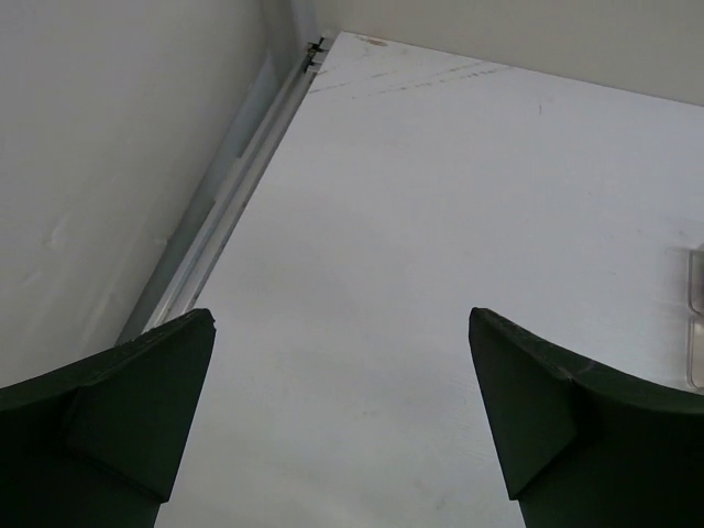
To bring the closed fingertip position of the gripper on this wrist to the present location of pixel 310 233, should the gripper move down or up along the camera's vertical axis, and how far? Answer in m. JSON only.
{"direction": "up", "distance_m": 0.056}

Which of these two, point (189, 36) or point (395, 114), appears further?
point (395, 114)

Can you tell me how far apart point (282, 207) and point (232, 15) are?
0.260 meters

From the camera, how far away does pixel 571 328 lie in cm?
41.9

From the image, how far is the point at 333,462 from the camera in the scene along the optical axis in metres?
0.373

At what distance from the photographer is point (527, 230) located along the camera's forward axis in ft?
1.530

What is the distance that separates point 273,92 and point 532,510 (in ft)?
2.233

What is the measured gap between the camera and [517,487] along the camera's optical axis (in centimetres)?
10.8

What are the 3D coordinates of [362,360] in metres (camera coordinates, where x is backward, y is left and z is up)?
(-0.410, -0.007, -0.086)

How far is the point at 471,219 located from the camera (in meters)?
0.474

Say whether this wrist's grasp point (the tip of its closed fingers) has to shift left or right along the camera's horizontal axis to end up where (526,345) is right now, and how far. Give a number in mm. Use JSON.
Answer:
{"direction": "right", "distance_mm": 47}

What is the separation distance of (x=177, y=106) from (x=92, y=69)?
127 mm

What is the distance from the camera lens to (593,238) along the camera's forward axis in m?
0.460

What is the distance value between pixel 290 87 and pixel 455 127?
0.236 meters

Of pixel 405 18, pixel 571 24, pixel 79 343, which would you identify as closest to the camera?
pixel 79 343

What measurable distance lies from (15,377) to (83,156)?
203mm

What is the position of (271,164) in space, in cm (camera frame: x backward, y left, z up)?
(-51.4, 10.0, 12.6)

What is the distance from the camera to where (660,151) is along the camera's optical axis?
50.7 centimetres

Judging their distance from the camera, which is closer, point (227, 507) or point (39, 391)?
point (39, 391)

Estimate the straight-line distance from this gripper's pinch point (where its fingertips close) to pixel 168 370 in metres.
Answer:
0.057

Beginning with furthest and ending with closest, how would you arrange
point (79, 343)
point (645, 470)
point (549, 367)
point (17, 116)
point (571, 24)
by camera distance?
1. point (571, 24)
2. point (79, 343)
3. point (17, 116)
4. point (549, 367)
5. point (645, 470)

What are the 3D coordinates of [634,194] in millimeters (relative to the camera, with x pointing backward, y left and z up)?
(-482, -316, 86)

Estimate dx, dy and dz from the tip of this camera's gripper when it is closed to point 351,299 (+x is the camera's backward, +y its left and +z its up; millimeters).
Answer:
(-288, -2, -14)

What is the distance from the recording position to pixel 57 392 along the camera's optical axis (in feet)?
0.255

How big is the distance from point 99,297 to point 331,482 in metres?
0.302

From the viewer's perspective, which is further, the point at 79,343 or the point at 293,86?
the point at 293,86

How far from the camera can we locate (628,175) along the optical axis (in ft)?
1.619
